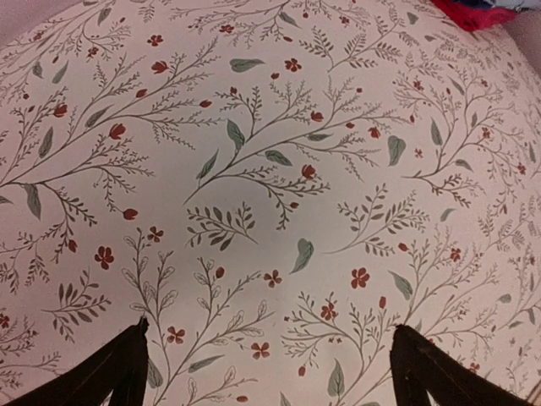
Q1. What is the direct line distance between the point at <47, 110> and the point at <160, 392>? (Unit: inches) Round it.
A1. 11

Q2. Of the point at <216, 387> and the point at <181, 117>, which is a longer way from the camera?
A2. point at <181, 117>

Q3. Tell me: the point at <160, 392> or the point at <47, 110>, which is nearer the camera?
A3. point at <160, 392>

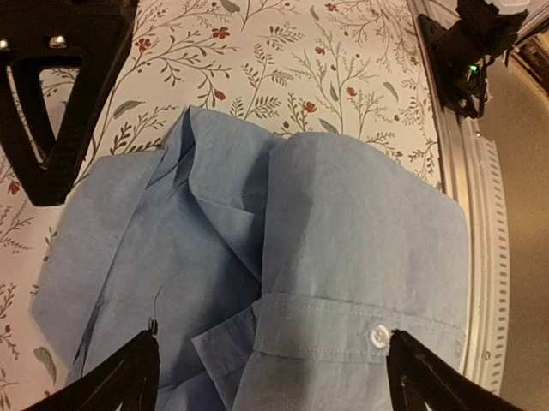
Q4. What is the direct line distance between the point at <211, 284> and the point at <161, 358>? (Unit: inches) Round it.
A4. 2

Q5. Of the point at <161, 358> and the point at <431, 103>, which is a longer way from the camera?
A5. point at <431, 103>

Q6. Tell me: the point at <395, 309> or the point at <211, 284>, which is nearer the camera?
A6. point at <395, 309>

